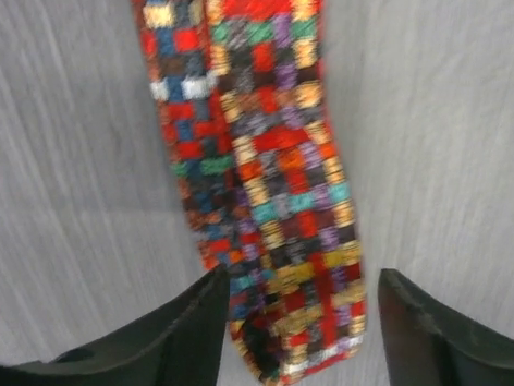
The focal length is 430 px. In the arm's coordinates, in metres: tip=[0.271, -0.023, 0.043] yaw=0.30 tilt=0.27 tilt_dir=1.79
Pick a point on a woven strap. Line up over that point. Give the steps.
Woven strap: pixel (228, 26)
Where the gripper would land: (308, 268)
Offset right in the image: about -0.023 m
Offset up in the image: about 0.075 m
Image right, in the arm's axes = (cos(yaw), sin(yaw)) = (cos(0.30), sin(0.30)) = (0.955, 0.296)
Image up, in the arm's axes = (-sin(yaw), cos(yaw)) = (-0.296, 0.955)
Move = offset right * image right + offset up * image up = -0.023 * (0.955, 0.296) + 0.075 * (-0.296, 0.955) = (-0.044, 0.065) m
Target = tip + move = (0.271, -0.023) + (-0.044, 0.065) = (0.227, 0.042) m
Length of the move = sqrt((-0.044)^2 + 0.065^2) = 0.078 m
Already lined up (within 0.02 m)? 0.078 >= 0.02, so no
